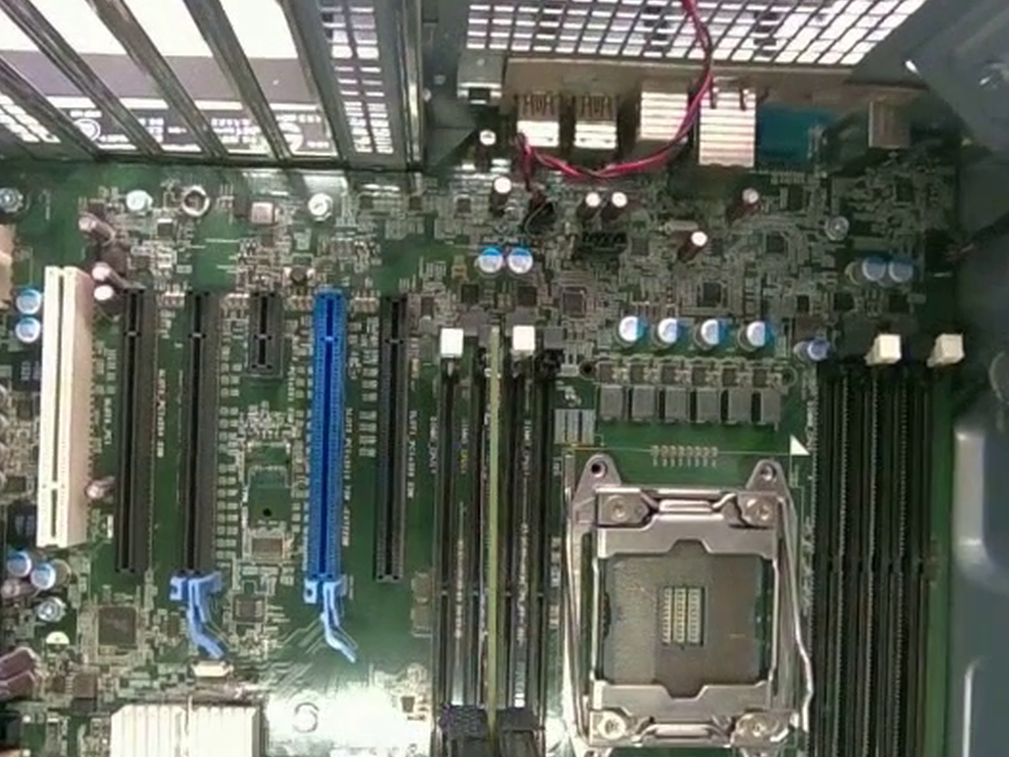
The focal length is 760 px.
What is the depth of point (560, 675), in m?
0.244
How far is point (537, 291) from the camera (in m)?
0.246
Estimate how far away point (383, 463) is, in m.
0.243
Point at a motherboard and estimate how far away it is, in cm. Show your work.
Location: (366, 454)
Endpoints: (11, 529), (949, 512)
Size in the image = sqrt((949 - 11)^2 + (529 - 512)^2) = 938 px
True size: about 30.4 cm
Depth = focal length * true size / size in the image = 760 * 30.4 / 938 = 24.6 cm
